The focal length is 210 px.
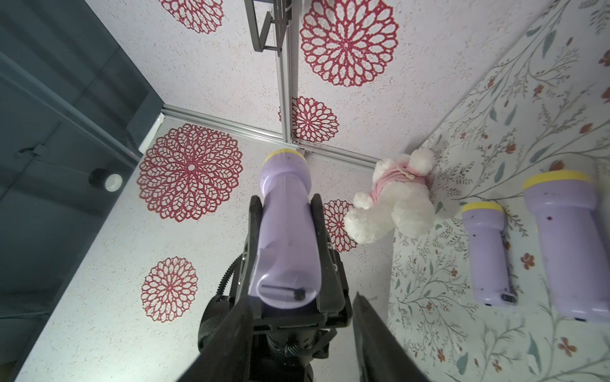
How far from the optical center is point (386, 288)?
2.182 feet

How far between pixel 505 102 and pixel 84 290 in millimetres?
1106

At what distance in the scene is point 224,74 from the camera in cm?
62.3

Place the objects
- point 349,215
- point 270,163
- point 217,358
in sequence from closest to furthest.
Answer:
point 217,358, point 270,163, point 349,215

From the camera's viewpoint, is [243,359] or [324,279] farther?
[324,279]

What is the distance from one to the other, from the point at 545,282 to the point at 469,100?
13.38 inches

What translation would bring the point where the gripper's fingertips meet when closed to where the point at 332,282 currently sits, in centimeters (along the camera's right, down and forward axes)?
(2.1, 1.1, 5.4)

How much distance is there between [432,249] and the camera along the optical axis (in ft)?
1.454

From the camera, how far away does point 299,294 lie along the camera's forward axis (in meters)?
0.105

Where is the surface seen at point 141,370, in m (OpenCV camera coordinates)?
(-0.441, 0.467, 0.581)

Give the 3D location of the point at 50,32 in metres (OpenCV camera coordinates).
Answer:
(-2.266, -1.292, 1.906)

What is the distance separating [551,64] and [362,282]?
59.8 cm

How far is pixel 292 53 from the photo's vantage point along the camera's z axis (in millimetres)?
507

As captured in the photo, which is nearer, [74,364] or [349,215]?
[349,215]

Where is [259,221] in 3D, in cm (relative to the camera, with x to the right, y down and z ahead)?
(-2.7, 2.0, 13.5)

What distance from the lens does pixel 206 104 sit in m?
0.777

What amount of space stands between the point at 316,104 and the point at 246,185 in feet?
1.180

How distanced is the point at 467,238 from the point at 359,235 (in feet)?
0.599

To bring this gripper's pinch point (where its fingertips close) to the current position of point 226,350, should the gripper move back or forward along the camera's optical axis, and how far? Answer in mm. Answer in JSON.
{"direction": "back", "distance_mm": 30}

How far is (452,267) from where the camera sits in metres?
0.373

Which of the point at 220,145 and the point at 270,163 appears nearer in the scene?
the point at 270,163

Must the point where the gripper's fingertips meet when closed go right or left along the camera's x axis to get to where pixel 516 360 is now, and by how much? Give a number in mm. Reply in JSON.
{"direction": "right", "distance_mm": 239}

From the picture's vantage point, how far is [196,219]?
2.383 feet

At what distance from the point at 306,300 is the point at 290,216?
0.139 ft

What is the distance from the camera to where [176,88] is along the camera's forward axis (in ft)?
2.434

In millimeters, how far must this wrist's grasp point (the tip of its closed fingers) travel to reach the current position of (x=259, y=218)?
59

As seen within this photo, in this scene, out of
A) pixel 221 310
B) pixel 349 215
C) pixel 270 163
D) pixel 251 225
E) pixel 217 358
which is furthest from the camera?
pixel 349 215
